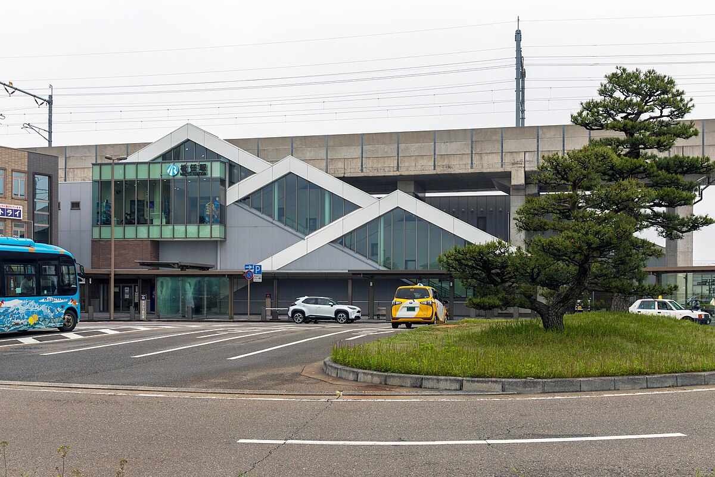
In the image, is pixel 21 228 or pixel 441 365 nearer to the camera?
pixel 441 365

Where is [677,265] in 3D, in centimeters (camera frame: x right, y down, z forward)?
(2260, 187, 4800)

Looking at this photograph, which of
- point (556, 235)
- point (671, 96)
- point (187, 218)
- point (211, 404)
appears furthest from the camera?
point (187, 218)

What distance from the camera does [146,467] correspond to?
6223 mm

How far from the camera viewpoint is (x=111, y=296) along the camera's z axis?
40.4 meters

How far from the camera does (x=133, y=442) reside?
7.20m

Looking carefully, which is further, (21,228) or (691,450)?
(21,228)

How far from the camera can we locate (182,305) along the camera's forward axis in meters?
44.0

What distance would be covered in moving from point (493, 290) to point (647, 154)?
37.3 feet

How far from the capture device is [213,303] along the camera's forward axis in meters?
44.1

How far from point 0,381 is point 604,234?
12.2 meters

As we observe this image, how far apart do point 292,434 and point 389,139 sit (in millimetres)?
47007

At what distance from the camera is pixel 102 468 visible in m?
6.18

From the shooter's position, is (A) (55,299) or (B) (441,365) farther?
(A) (55,299)

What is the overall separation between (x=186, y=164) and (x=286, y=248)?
10.7 metres

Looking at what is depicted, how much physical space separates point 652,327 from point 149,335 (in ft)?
51.7

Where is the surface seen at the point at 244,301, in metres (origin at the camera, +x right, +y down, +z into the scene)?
(-8.04, 4.48, 48.44)

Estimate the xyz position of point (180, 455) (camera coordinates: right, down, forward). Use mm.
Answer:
(-1722, 2117, 6629)

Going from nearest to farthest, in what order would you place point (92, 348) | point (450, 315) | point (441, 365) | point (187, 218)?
point (441, 365)
point (92, 348)
point (450, 315)
point (187, 218)

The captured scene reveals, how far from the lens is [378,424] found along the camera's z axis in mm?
8141

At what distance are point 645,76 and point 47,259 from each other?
831 inches

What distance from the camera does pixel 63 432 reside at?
25.4 feet

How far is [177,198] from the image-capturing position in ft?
167
